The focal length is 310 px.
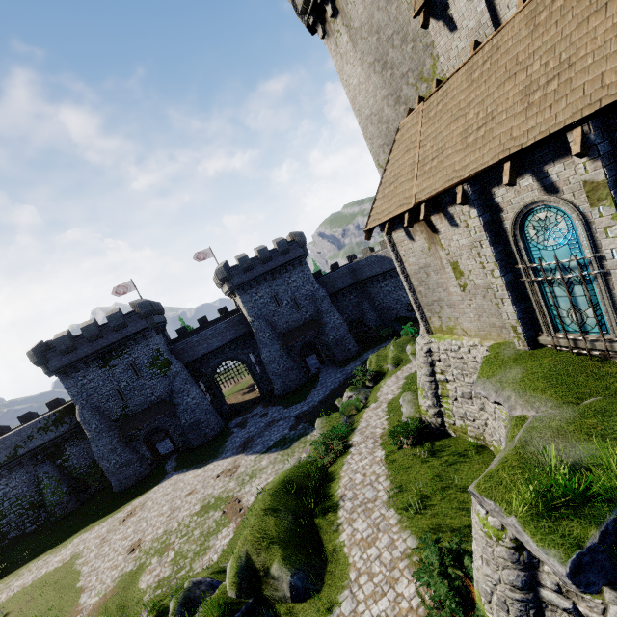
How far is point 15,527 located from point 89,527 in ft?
43.4

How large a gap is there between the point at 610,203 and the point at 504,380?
5030 millimetres

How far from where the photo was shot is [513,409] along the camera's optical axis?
27.0 feet

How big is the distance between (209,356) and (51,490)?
67.6 feet

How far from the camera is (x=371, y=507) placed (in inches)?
480

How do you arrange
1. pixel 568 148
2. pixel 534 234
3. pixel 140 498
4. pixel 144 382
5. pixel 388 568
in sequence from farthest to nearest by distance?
pixel 144 382 > pixel 140 498 > pixel 388 568 > pixel 534 234 > pixel 568 148

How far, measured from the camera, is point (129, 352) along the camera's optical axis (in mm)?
33312

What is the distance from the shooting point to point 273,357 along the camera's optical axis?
37312mm

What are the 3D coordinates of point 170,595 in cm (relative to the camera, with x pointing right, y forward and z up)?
(-639, 1424, -1324)

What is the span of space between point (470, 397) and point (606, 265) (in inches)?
282

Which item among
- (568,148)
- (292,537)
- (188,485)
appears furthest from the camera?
(188,485)

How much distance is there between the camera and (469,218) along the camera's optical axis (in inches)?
368

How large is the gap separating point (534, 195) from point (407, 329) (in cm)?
2360

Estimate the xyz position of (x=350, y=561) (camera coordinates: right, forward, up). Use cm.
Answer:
(145, 1070, -877)

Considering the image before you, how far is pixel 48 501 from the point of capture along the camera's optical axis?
105 feet

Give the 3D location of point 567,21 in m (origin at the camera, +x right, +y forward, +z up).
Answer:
(5.49, 6.54, 6.08)

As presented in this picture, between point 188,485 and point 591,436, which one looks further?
point 188,485

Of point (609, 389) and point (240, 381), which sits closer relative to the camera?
point (609, 389)

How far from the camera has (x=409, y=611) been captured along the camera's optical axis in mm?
8539

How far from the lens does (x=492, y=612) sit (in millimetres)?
6926

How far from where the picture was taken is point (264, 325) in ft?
123

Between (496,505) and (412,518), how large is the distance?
6.49 metres
